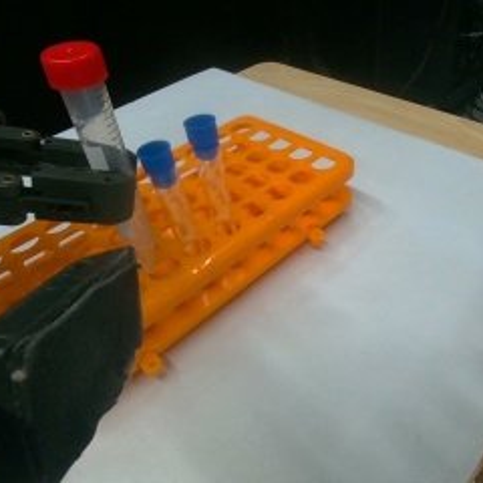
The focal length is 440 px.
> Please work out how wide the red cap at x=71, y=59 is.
Roughly 2.0 centimeters.
